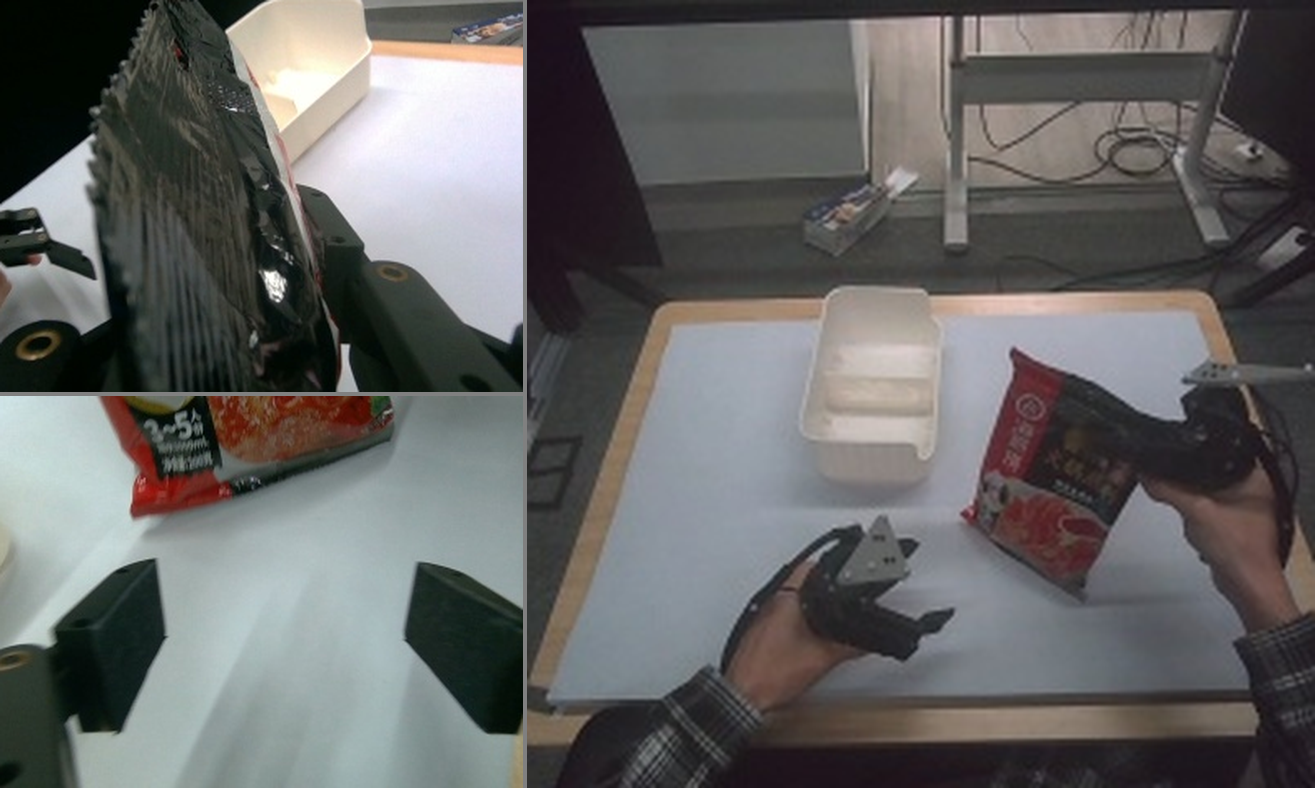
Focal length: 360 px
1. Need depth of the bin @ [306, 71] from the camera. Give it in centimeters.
about 45.4cm
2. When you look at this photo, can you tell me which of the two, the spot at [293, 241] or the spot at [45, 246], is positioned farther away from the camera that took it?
the spot at [45, 246]
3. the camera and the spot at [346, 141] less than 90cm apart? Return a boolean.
true
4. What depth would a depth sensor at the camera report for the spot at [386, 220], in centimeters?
about 28.3cm
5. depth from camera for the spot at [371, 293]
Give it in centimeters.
about 7.2cm
